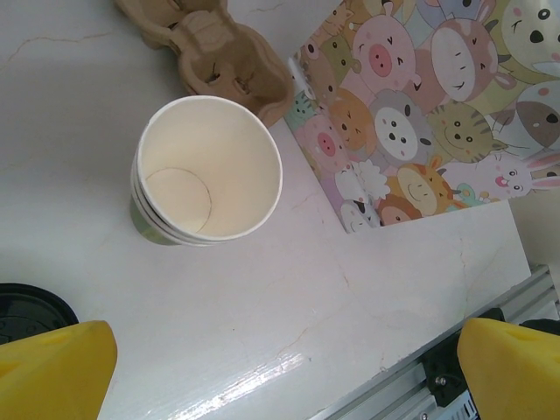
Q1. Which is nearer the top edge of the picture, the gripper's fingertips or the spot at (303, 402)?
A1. The gripper's fingertips.

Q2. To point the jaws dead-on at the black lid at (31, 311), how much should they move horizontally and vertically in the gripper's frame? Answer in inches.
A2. Left: 6.7 inches / down: 3.5 inches.

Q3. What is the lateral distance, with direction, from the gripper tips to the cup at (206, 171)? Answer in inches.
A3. Left: 2.5 inches.

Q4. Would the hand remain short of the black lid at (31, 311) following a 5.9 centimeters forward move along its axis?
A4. Yes.

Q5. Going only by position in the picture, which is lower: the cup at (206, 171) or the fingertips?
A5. The fingertips.

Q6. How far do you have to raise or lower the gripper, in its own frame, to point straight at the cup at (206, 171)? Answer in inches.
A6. Down: 0.9 inches.

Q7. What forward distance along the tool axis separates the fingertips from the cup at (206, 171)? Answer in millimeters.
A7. About 203 millimeters.

